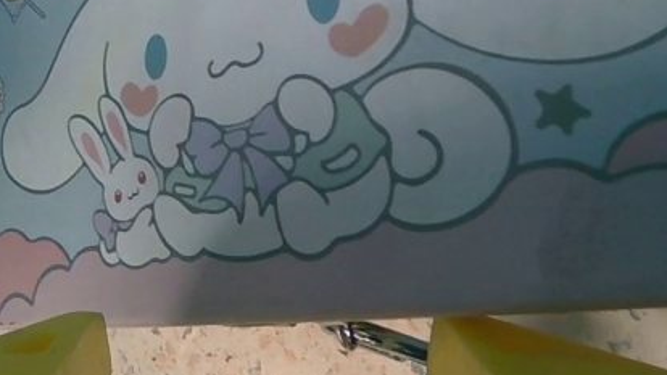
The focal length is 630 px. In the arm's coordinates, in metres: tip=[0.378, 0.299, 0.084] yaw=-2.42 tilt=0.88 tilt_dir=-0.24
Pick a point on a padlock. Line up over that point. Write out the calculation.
Padlock: at (379, 338)
Going straight down, the gripper lands at: (267, 343)
Error right in the image ≈ -0.015 m, ignoring height (the point only appears right of the landing spot because of the viewpoint)
Error up in the image ≈ -0.008 m
Image right, in the arm's axes = (cos(yaw), sin(yaw)) = (cos(-2.42), sin(-2.42)) = (-0.751, -0.661)
Image up, in the arm's axes = (-sin(yaw), cos(yaw)) = (0.661, -0.751)
Move = error right * image right + error up * image up = -0.015 * (-0.751, -0.661) + (-0.008) * (0.661, -0.751) = (0.006, 0.016) m
Goal = tip + move = (0.378, 0.299) + (0.006, 0.016) = (0.384, 0.315) m
Length of the move = sqrt(0.006^2 + 0.016^2) = 0.017 m
Lined up to begin with (within 0.02 m)? 0.017 < 0.02, so yes
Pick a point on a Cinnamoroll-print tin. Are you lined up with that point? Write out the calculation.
Cinnamoroll-print tin: at (385, 39)
Going straight down, the gripper lands at: (267, 343)
Error right in the image ≈ 0.023 m
Error up in the image ≈ 0.041 m
Image right, in the arm's axes = (cos(yaw), sin(yaw)) = (cos(-2.42), sin(-2.42)) = (-0.751, -0.661)
Image up, in the arm's axes = (-sin(yaw), cos(yaw)) = (0.661, -0.751)
Move = error right * image right + error up * image up = 0.023 * (-0.751, -0.661) + 0.041 * (0.661, -0.751) = (0.010, -0.046) m
Goal = tip + move = (0.378, 0.299) + (0.010, -0.046) = (0.388, 0.253) m
Length of the move = sqrt(0.010^2 + (-0.046)^2) = 0.047 m
Lined up (within 0.02 m)? 0.047 >= 0.02, so no
